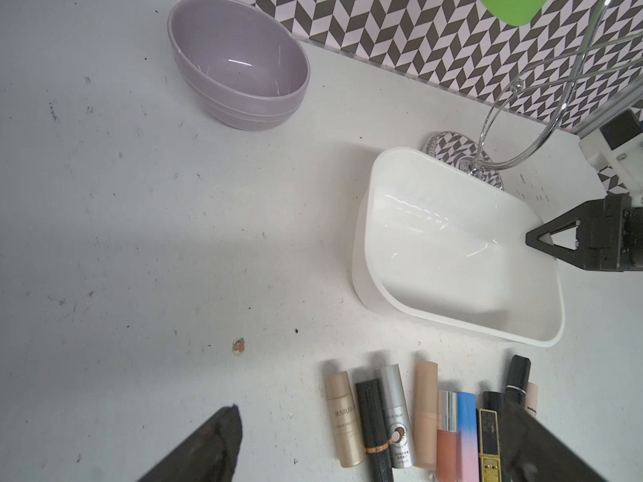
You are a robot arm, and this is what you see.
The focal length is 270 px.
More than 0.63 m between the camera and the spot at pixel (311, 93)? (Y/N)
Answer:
N
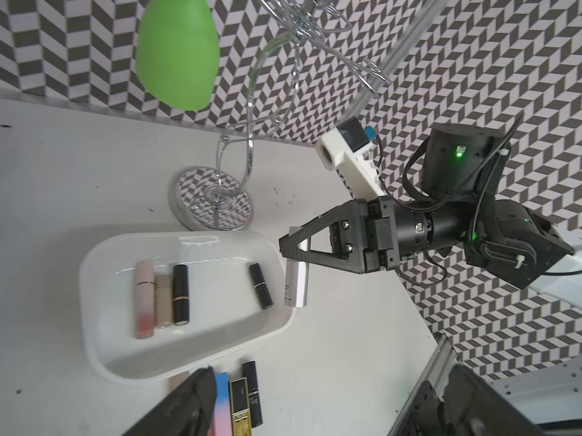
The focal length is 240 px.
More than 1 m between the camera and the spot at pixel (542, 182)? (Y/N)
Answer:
N
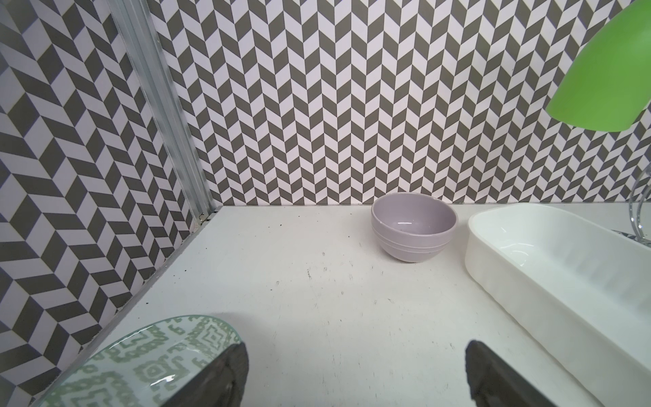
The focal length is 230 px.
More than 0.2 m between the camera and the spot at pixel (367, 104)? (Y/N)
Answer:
Y
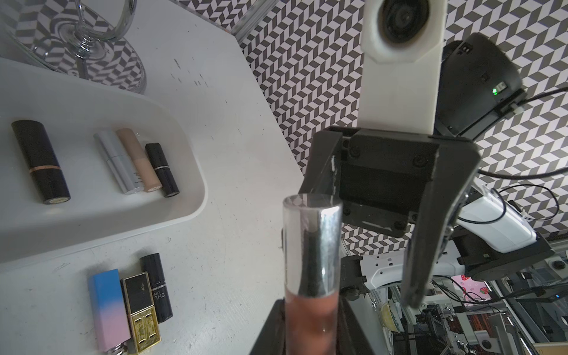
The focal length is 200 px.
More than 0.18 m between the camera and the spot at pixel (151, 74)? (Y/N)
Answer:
Y
